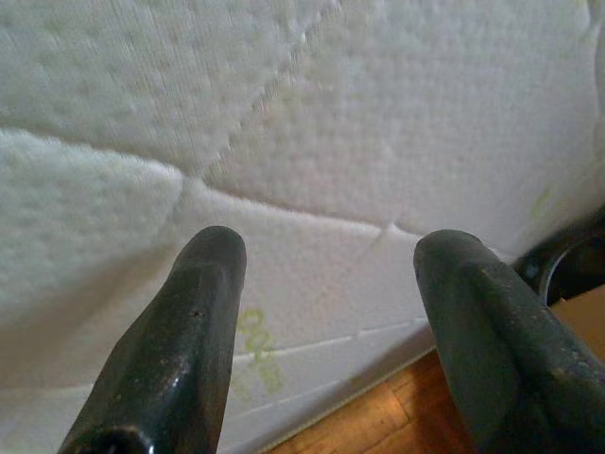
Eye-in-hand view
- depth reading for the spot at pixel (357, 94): 11.4cm
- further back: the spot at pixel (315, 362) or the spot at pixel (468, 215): the spot at pixel (315, 362)
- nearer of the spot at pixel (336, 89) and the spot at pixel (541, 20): the spot at pixel (336, 89)
